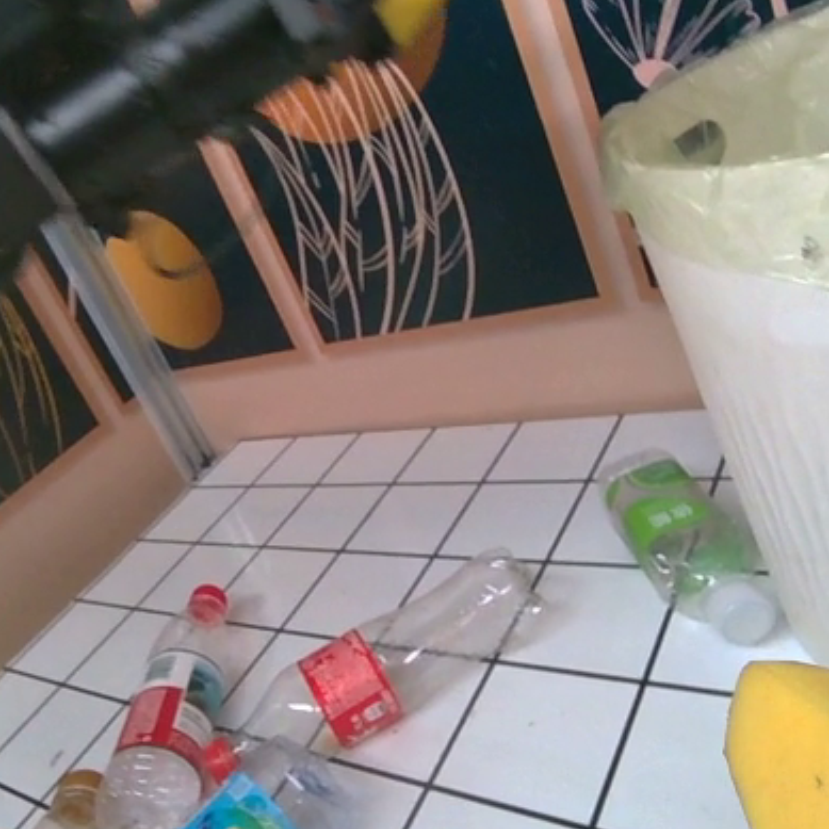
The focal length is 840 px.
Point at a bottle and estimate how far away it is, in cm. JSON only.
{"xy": [695, 553], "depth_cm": 51.1}
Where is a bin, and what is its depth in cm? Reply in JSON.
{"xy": [795, 180], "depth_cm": 28.1}
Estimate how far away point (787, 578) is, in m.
0.426
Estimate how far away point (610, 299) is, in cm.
71.3
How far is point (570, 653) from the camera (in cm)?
53.9
